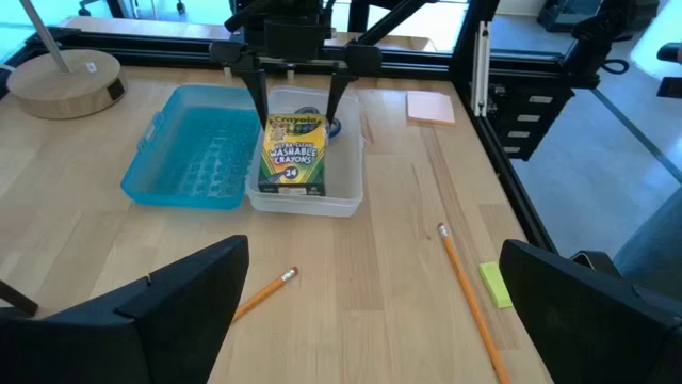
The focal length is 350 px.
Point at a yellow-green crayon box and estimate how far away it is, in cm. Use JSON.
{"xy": [294, 142], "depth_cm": 38.8}
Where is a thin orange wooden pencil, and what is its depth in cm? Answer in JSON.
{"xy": [470, 294], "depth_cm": 35.5}
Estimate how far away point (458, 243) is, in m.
0.40
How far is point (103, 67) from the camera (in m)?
0.52
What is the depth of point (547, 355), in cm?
8.6
